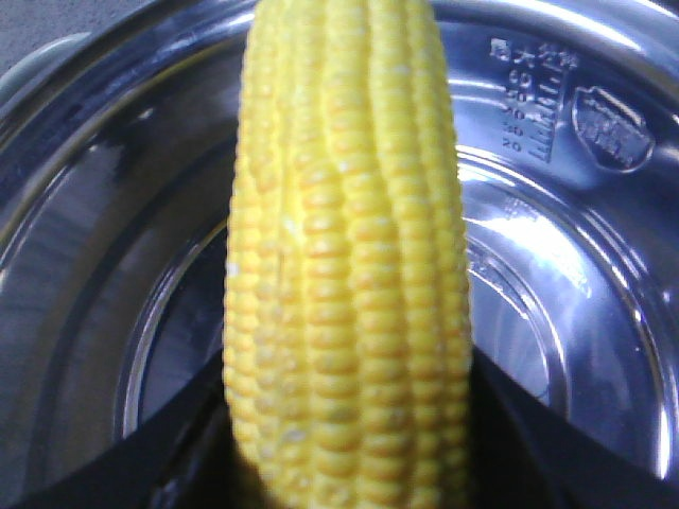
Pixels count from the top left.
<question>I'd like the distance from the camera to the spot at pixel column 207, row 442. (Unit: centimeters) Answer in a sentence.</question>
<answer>Relative to the camera, the spot at pixel column 207, row 442 sits at a depth of 7.7 centimeters.</answer>
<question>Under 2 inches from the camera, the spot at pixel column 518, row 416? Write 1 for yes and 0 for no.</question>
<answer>0</answer>
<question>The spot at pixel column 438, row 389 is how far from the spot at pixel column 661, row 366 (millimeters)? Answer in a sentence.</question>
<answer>As the crow flies, the spot at pixel column 661, row 366 to the spot at pixel column 438, row 389 is 111 millimeters.</answer>
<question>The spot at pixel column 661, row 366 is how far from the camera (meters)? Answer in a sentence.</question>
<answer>In camera coordinates, the spot at pixel column 661, row 366 has a depth of 0.160 meters.</answer>
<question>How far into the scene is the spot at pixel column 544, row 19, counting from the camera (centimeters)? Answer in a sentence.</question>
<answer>The depth of the spot at pixel column 544, row 19 is 14.5 centimeters.</answer>
